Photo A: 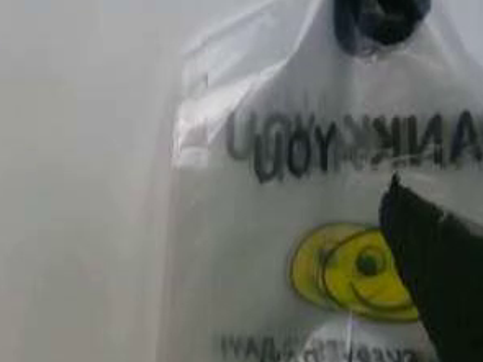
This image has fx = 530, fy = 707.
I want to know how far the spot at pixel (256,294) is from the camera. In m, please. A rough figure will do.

approximately 0.46 m

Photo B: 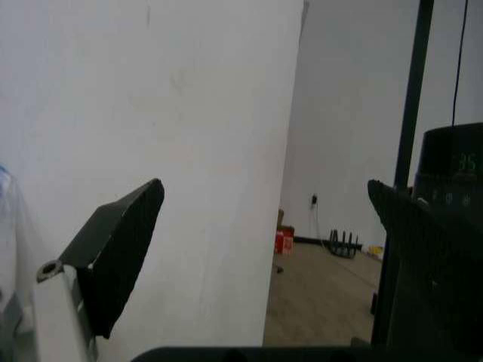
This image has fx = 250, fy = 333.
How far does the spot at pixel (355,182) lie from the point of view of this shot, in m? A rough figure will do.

approximately 2.55 m

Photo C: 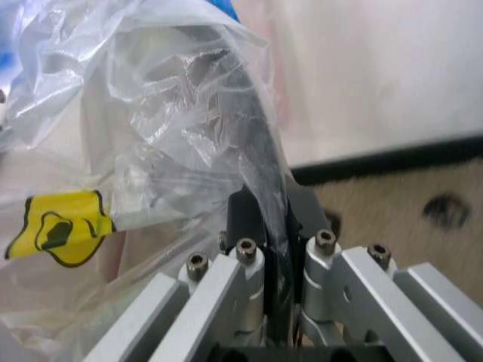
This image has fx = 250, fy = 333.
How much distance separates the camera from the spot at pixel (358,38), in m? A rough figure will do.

approximately 0.37 m

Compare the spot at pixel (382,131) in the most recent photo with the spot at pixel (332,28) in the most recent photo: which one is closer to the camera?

the spot at pixel (332,28) in the most recent photo

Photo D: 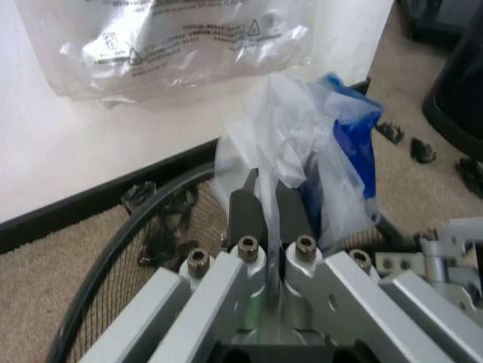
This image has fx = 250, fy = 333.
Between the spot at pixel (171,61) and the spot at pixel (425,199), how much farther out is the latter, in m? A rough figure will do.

approximately 0.20 m

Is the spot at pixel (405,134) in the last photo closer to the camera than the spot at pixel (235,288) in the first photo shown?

no

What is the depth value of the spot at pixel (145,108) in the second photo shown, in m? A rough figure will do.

approximately 0.36 m

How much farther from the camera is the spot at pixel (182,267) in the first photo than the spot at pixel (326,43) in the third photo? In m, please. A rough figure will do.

0.06 m

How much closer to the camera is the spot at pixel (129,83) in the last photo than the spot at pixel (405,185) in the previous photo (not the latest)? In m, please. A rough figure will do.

0.16 m

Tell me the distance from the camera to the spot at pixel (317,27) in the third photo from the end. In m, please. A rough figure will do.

approximately 2.41 m

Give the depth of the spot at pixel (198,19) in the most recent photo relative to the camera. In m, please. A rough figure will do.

approximately 0.30 m

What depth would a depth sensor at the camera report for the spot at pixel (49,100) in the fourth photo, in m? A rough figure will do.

approximately 0.34 m

